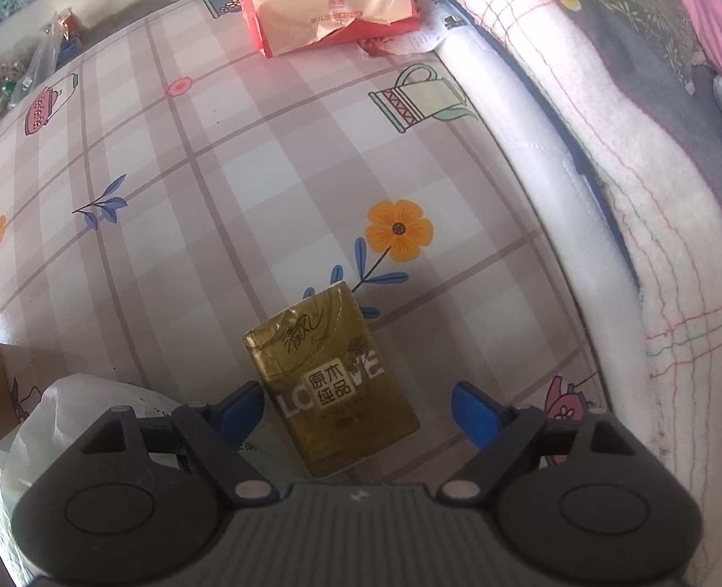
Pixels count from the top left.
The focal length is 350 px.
Which object has the greater depth, the gold tissue pack at x=336, y=384 or the bed at x=269, y=180?
The bed
Estimate the camera's range to the spot at pixel x=491, y=343. In cm, please.
17 cm
Distance of the spot at pixel x=354, y=137 from the lens, in cm?
19 cm
If I drew a straight line from the spot at pixel x=354, y=137 to the spot at pixel x=164, y=211, how long would it be, in cm?
12 cm
I want to know how far the bed at x=269, y=180 is from the spot at pixel x=604, y=391. In cm, please.
23 cm
Quick check: how far is the gold tissue pack at x=336, y=384 from the spot at pixel x=491, y=343, in cm?
9 cm
